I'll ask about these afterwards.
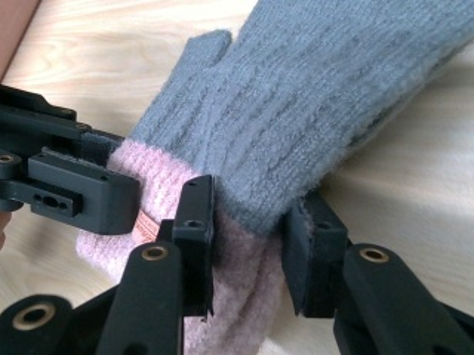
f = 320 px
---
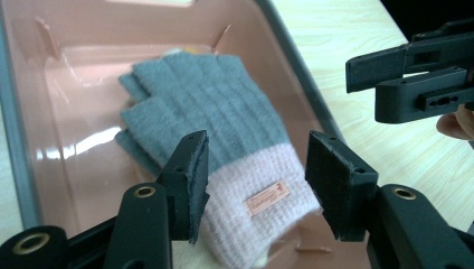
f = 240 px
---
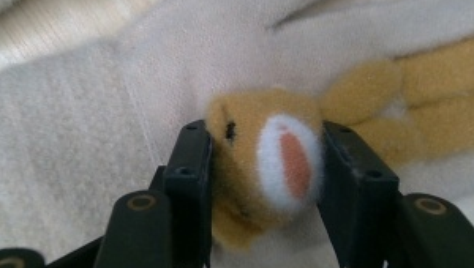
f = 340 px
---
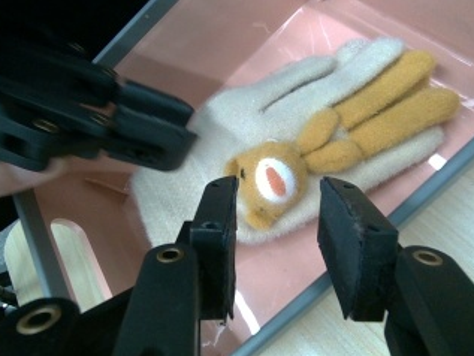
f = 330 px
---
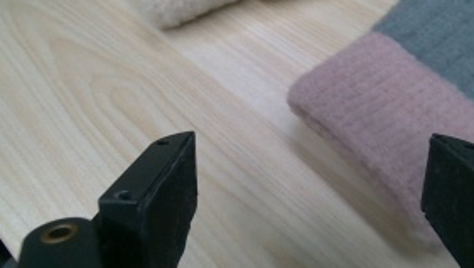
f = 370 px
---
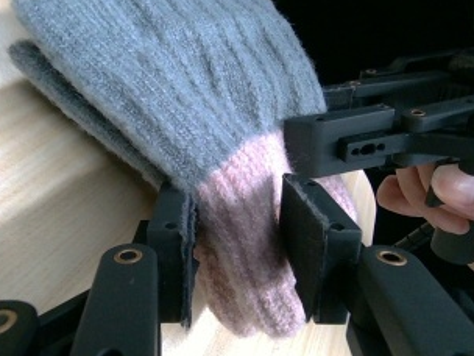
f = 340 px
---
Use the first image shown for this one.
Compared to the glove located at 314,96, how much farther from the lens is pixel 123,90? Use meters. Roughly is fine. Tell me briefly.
Something like 0.13 m.
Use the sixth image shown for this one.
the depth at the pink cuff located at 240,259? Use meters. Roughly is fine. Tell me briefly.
About 0.09 m from the camera.
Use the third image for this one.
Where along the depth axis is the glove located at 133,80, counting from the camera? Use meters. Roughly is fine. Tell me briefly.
Maybe 0.11 m.
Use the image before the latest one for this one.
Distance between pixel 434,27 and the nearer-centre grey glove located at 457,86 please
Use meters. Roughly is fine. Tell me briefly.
0.03 m
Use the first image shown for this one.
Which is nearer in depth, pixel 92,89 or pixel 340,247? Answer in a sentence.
The closer one is pixel 340,247.
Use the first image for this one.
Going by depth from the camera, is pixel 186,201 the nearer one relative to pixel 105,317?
Nope
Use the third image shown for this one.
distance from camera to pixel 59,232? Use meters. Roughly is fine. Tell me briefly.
Around 0.11 m.
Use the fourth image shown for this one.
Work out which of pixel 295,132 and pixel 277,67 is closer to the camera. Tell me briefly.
Pixel 295,132.
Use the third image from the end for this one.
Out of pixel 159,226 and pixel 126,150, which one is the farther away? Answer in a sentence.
That would be pixel 159,226.
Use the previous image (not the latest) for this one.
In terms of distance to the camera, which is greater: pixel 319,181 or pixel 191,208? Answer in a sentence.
Pixel 319,181 is farther.
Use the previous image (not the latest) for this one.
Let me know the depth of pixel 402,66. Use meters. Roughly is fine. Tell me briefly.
Close to 0.14 m.
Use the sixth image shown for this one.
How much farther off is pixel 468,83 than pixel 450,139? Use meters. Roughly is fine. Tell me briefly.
Roughly 0.04 m farther from the camera.
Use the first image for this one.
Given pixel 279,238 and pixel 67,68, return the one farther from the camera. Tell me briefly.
pixel 67,68
